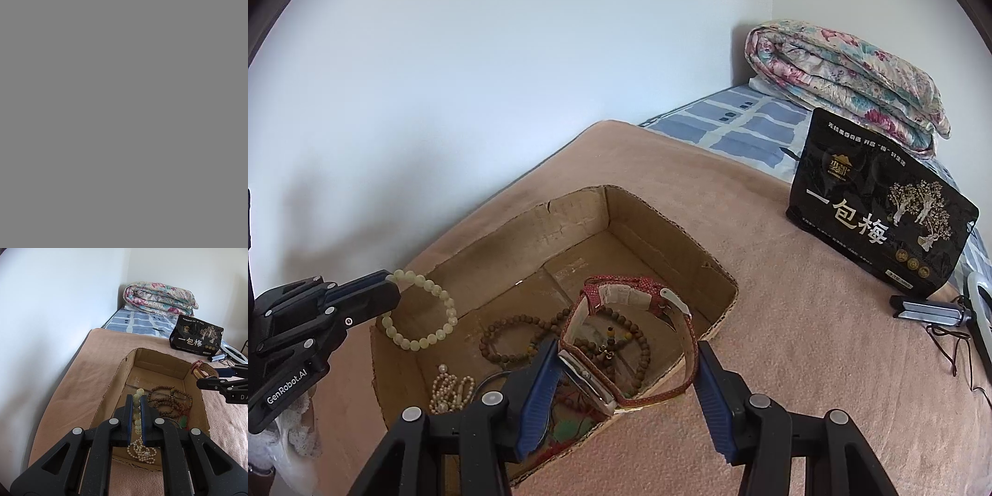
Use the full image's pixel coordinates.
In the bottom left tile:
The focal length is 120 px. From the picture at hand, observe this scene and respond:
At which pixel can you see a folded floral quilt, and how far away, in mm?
[158, 297], 886 mm

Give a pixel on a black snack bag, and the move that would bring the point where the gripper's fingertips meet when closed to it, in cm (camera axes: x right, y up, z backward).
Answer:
(196,337), offset (28.2, 17.0, -27.0)

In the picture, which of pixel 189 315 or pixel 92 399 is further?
pixel 189 315

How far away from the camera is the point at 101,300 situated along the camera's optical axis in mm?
520

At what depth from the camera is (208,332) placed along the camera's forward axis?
0.379m

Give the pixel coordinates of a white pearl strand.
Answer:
[141, 452]

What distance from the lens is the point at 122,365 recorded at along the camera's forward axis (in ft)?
0.825

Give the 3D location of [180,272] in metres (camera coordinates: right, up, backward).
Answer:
(0.679, 1.265, -0.956)

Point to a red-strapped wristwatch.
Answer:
(202, 370)

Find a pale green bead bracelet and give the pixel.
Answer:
(137, 416)

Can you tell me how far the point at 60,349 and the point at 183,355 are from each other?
1.428ft

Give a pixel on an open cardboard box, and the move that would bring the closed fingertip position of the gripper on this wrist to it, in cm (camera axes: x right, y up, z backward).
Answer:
(116,374), offset (-2.7, 2.6, -9.3)

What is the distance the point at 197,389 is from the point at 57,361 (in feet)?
1.155

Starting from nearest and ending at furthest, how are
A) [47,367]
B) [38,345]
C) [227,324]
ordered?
[38,345], [47,367], [227,324]

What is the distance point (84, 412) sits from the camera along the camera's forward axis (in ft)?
0.723

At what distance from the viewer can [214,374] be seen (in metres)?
0.176

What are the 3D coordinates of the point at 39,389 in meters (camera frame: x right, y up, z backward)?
(-0.192, -0.040, -0.214)

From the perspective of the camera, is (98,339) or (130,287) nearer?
(98,339)

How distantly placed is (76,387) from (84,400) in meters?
0.044

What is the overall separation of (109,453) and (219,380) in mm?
167

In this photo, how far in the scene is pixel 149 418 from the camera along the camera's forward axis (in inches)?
3.31

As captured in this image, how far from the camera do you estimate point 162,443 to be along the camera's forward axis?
6.3 cm

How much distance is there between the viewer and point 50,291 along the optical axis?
17.7cm
